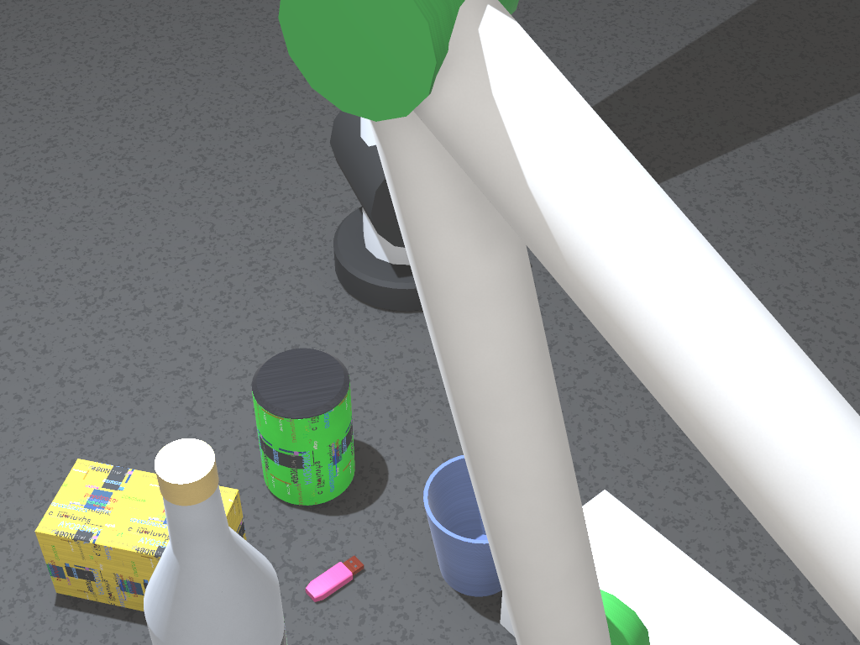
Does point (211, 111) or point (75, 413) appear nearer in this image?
point (75, 413)

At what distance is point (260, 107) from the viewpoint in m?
1.394

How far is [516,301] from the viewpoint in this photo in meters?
0.494

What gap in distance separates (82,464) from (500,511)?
1.481ft

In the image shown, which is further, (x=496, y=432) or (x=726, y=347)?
(x=496, y=432)

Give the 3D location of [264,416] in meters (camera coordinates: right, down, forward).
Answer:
(-0.123, 0.070, 0.911)

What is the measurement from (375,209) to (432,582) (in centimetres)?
32.5

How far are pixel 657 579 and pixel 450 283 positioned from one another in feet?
1.395

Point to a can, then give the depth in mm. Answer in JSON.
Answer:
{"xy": [304, 426], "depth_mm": 904}

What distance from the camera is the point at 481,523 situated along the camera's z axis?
3.087ft

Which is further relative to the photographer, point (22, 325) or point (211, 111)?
point (211, 111)

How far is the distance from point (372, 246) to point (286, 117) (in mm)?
307

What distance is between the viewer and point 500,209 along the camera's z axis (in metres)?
0.422

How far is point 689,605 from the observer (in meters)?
0.818

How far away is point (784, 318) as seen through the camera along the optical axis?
3.725 feet

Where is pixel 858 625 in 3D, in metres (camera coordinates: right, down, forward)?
(0.138, 0.097, 0.392)

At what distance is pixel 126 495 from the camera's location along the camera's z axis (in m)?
0.882

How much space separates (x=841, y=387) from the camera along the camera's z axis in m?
1.070
